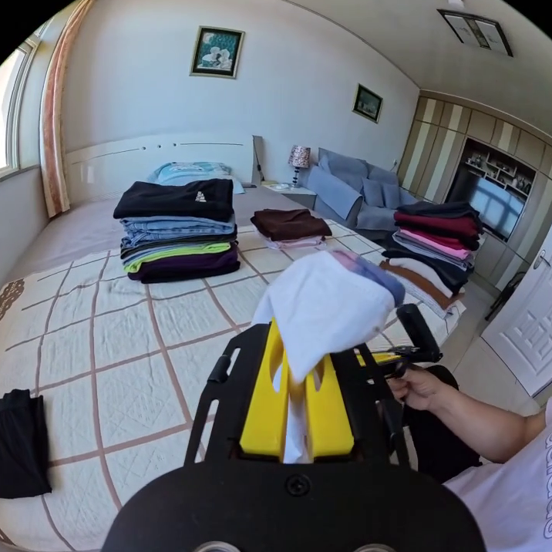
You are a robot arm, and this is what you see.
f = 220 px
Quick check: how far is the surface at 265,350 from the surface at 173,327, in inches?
20.7 inches
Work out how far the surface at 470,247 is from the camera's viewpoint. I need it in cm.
61.3 centimeters
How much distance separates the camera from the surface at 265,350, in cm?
9.4 centimeters
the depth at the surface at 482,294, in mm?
2525 millimeters
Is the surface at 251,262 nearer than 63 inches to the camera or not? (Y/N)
Y
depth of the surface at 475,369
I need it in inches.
49.8 inches
